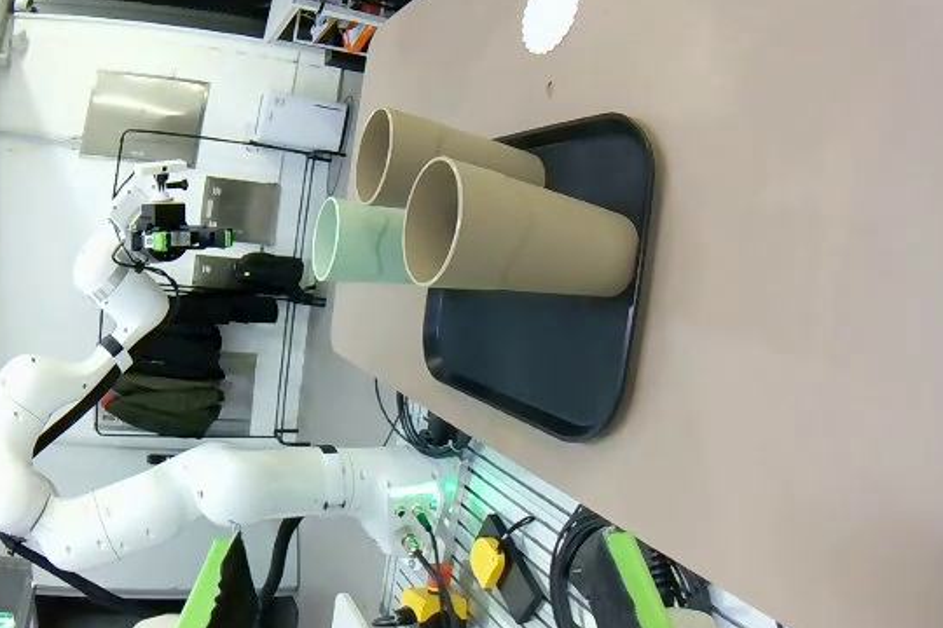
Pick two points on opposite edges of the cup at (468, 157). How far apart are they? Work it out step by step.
Physical size ≈ 16.2 cm
Endpoints: (357, 157), (535, 157)
Apparent size = 535 - 357 = 178 px
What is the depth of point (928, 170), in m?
0.235
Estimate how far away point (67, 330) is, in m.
3.843
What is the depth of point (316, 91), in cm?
407.9
